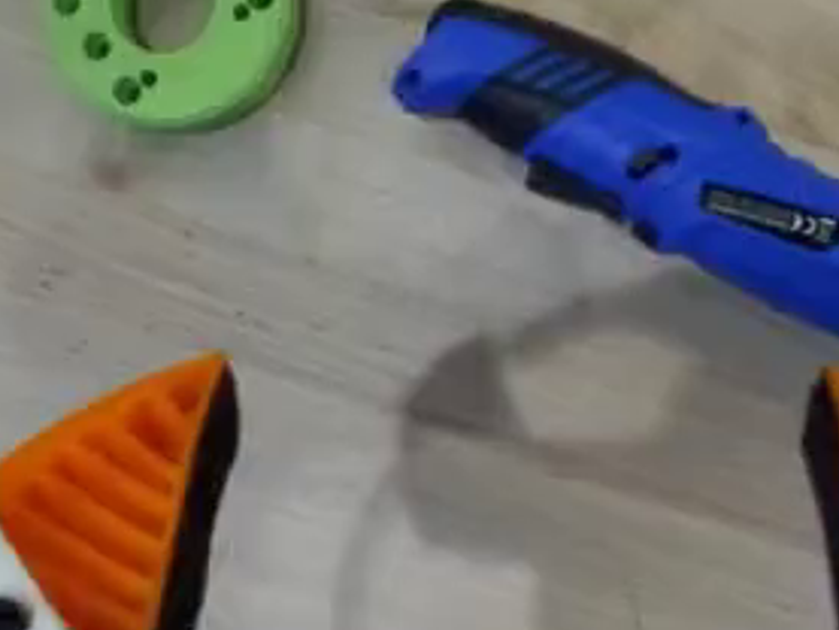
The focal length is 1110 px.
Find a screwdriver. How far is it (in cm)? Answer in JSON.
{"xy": [704, 180], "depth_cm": 35.2}
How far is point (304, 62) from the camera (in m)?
0.403
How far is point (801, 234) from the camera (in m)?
0.349
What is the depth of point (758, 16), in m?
0.393
